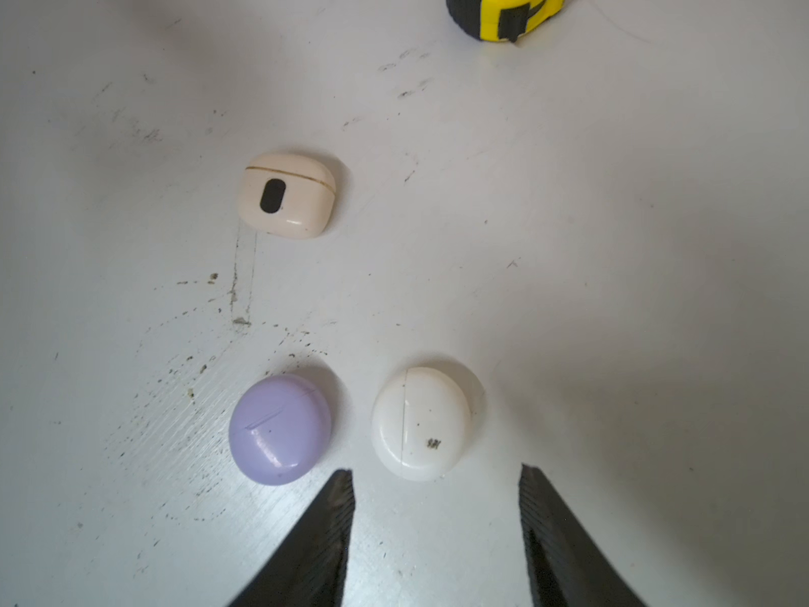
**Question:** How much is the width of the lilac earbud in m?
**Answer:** 0.048 meters.

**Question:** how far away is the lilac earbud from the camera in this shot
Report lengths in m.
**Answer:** 0.165 meters.

